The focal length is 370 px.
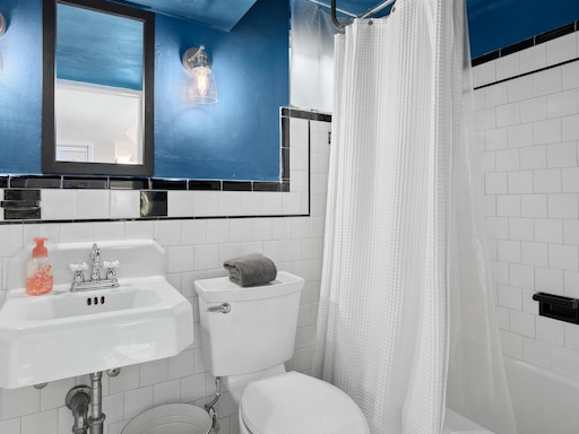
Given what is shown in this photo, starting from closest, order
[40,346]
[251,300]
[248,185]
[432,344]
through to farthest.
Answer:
[40,346], [432,344], [251,300], [248,185]

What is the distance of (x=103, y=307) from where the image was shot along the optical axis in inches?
55.3

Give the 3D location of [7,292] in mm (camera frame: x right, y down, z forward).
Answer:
(-1059, 282, 1335)

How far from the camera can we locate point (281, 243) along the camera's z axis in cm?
197

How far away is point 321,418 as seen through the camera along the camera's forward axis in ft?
4.22

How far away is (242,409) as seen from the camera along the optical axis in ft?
4.50

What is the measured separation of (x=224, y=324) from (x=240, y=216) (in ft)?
1.80

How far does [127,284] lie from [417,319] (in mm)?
1185

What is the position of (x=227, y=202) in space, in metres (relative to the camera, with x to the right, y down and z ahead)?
(-0.31, -0.07, 1.80)

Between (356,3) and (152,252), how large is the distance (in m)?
1.77

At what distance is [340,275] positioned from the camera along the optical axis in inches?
70.2

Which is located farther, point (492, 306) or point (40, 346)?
point (492, 306)

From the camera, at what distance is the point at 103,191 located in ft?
4.91

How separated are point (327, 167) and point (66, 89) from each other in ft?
4.38

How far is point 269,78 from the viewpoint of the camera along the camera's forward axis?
1.92m

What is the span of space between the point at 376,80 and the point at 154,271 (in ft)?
4.34

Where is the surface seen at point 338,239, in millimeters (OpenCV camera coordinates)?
(237, 107, 1805)

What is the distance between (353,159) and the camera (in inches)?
68.4

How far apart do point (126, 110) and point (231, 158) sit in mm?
520

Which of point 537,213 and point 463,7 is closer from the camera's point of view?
point 463,7

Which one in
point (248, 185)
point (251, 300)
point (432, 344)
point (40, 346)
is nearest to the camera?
point (40, 346)

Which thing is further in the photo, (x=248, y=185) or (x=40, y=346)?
(x=248, y=185)

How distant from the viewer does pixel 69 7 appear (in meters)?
1.45
